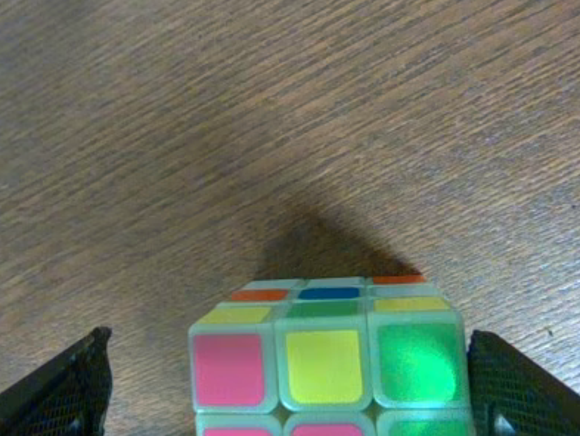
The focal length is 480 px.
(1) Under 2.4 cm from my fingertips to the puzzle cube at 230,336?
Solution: yes
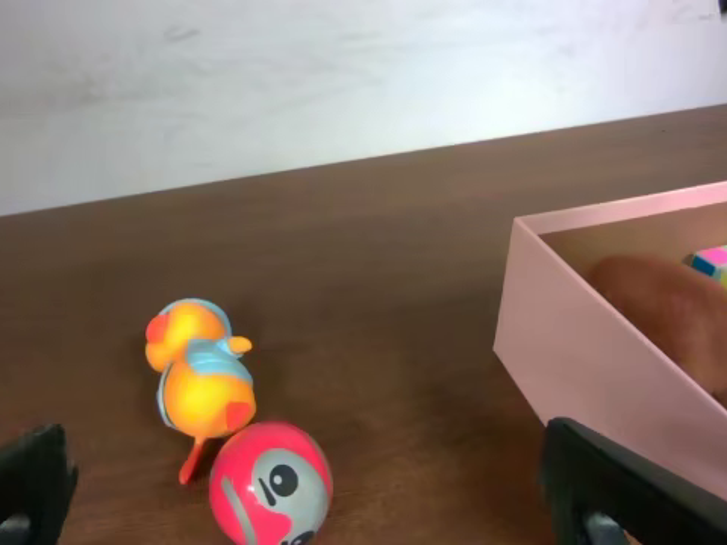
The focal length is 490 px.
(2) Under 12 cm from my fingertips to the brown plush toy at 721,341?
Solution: no
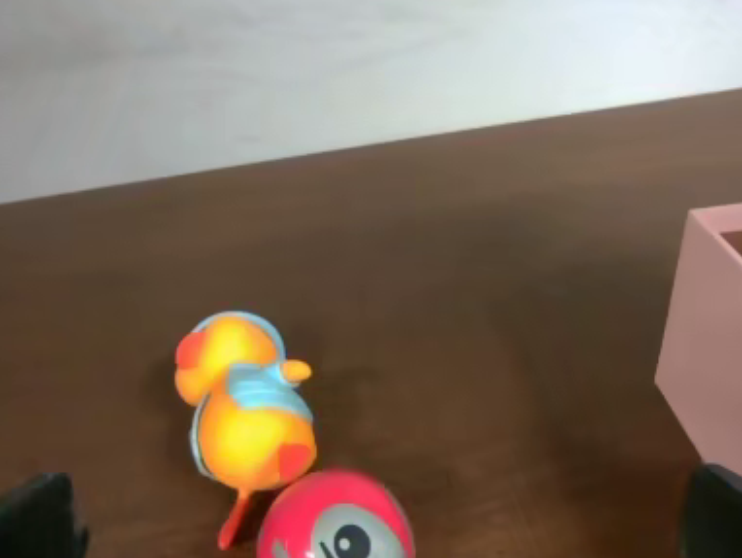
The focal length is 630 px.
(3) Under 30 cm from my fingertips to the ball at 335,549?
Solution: yes
